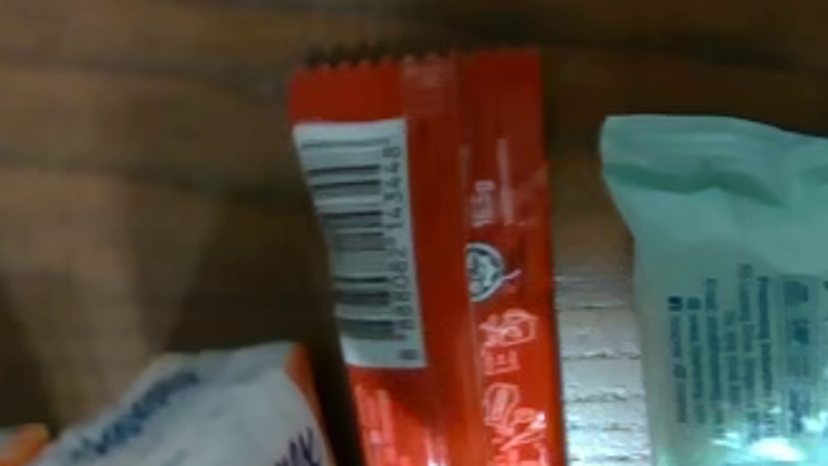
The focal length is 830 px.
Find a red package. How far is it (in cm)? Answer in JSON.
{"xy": [419, 125], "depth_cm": 10.5}
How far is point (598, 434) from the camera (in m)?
0.13
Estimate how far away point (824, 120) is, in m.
0.11
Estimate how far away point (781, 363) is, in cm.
9.9
